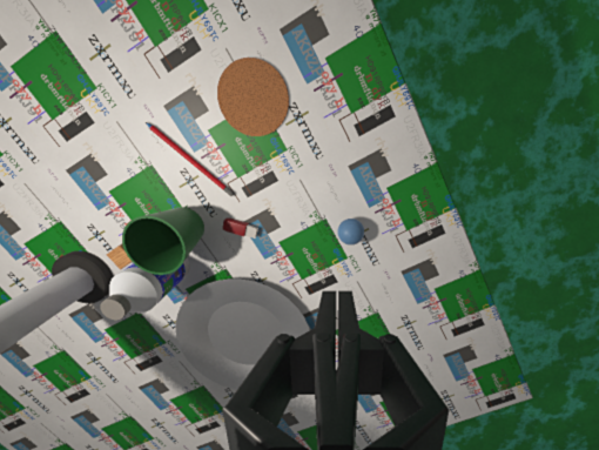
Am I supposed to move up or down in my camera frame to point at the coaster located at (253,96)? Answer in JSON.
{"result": "up"}
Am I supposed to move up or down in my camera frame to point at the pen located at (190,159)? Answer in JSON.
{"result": "up"}
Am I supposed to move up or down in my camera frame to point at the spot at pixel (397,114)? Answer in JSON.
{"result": "up"}
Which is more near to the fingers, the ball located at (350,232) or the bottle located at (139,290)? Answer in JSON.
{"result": "ball"}
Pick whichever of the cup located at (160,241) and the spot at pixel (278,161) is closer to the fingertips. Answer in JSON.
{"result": "spot at pixel (278,161)"}
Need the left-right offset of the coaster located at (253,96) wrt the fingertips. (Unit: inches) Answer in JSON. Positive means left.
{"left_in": 4.4}
